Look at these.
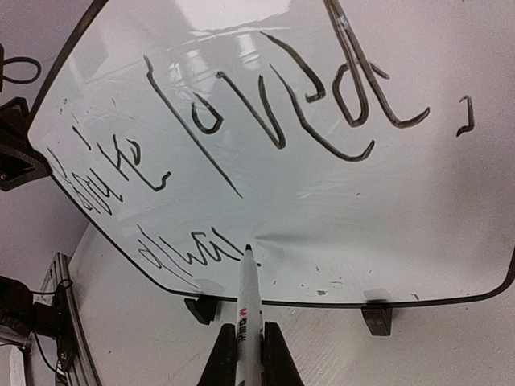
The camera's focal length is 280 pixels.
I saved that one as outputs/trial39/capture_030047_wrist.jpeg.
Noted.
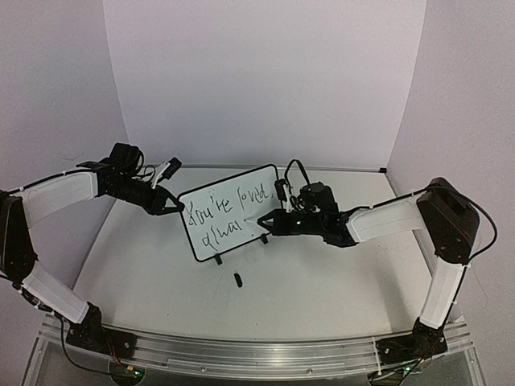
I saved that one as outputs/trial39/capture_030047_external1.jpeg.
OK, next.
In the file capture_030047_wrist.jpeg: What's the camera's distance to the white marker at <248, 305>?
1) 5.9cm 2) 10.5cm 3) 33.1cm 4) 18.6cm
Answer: 2
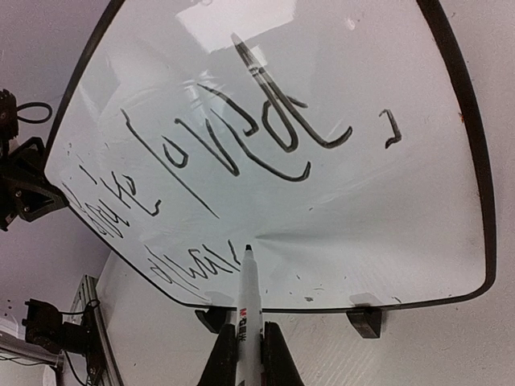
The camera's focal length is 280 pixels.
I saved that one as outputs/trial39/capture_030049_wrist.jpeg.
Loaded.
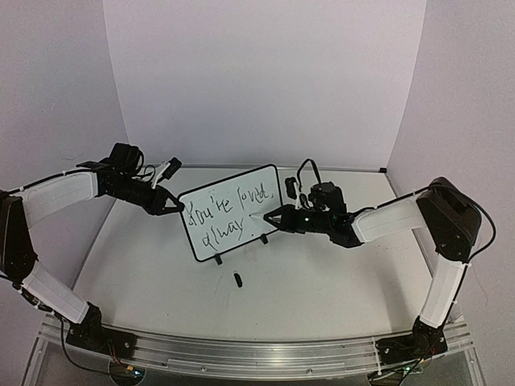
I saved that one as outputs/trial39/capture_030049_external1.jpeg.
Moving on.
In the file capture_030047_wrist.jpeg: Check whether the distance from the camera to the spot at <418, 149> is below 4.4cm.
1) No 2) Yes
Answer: 1
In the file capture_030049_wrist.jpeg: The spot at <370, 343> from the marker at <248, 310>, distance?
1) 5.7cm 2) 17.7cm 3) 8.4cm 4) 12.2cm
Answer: 4
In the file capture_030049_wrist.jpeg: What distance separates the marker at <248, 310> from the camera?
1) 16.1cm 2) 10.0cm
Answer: 2
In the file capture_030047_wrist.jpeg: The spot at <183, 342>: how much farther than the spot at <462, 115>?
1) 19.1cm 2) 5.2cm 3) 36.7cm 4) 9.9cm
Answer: 1
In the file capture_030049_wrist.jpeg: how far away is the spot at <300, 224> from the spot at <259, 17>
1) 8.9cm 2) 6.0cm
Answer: 1
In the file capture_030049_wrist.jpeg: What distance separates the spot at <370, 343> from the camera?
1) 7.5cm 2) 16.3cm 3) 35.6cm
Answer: 2
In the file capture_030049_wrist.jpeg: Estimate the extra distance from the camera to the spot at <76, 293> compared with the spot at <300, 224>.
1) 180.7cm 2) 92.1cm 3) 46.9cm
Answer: 3
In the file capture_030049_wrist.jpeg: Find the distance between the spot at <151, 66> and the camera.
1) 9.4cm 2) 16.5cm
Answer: 1
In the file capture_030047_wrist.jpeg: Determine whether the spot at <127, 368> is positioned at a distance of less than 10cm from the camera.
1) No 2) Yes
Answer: 1
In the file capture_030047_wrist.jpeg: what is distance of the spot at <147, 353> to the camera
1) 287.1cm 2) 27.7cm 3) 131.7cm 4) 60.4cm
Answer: 2
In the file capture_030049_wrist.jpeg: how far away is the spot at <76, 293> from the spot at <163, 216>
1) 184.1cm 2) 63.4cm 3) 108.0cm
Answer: 2
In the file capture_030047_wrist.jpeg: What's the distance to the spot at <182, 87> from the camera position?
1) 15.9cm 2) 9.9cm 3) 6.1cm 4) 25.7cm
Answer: 2
